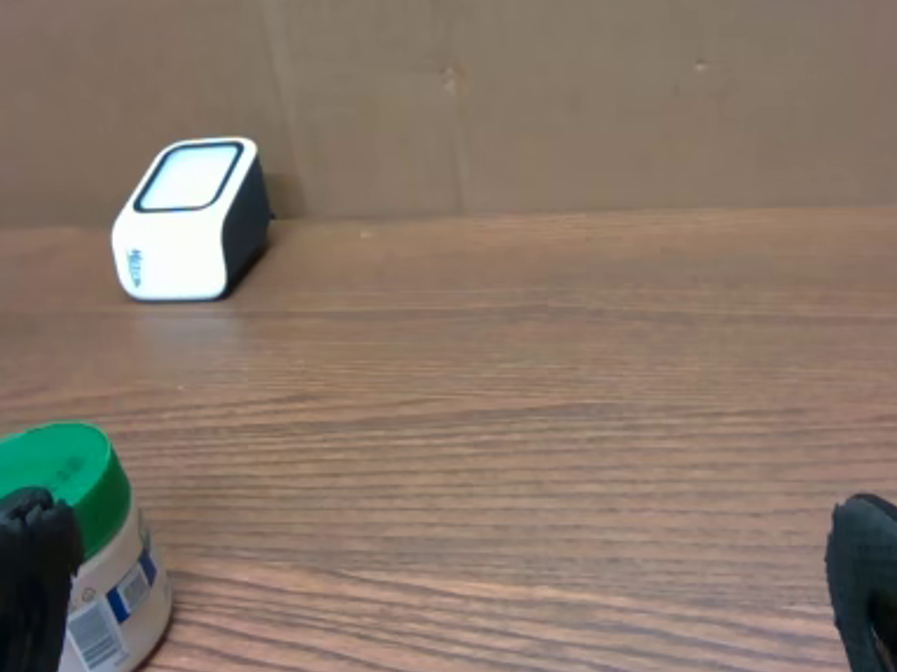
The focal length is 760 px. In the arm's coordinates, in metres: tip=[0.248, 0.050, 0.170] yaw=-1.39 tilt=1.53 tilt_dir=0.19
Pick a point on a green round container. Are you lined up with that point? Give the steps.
Green round container: pixel (59, 457)
Going straight down, the gripper lands: below the image
Offset right in the image ~ -0.162 m
Offset up in the image ~ 0.141 m
Image right, in the arm's axes = (cos(yaw), sin(yaw)) = (cos(-1.39), sin(-1.39)) = (0.180, -0.984)
Image up, in the arm's axes = (-sin(yaw), cos(yaw)) = (0.984, 0.180)
Move = offset right * image right + offset up * image up = -0.162 * (0.180, -0.984) + 0.141 * (0.984, 0.180) = (0.110, 0.185) m
New position = tip + move = (0.248, 0.050) + (0.110, 0.185) = (0.358, 0.235) m
Distance to move = sqrt(0.110**2 + 0.185**2) = 0.215 m
Lined up (within 0.02 m)? 0.215 >= 0.02, so no
